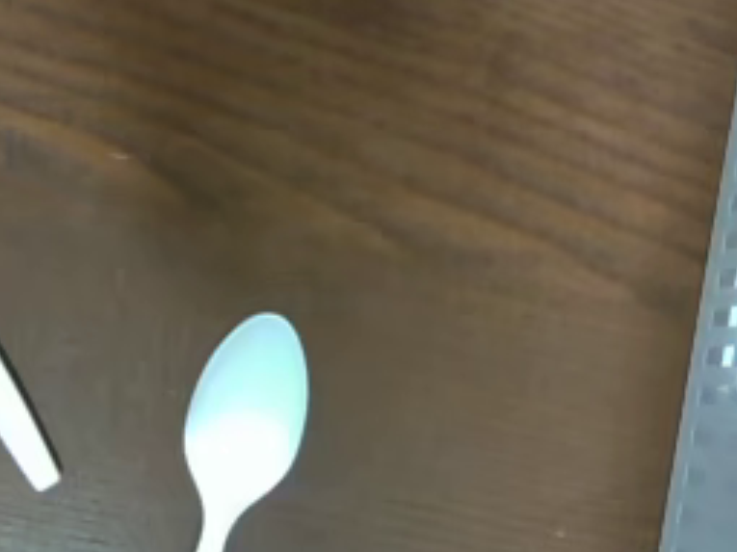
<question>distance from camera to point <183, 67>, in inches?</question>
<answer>12.1 in, roughly.</answer>
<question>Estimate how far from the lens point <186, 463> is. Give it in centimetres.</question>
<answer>It's about 29.8 cm away.</answer>
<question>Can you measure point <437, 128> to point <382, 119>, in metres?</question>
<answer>I get 0.020 m.</answer>
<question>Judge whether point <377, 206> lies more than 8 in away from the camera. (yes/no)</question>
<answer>Yes.</answer>
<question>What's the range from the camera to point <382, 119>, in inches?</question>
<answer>Point <382, 119> sits about 12.7 in away.</answer>
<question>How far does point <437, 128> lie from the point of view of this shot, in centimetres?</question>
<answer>32.7 cm, roughly.</answer>
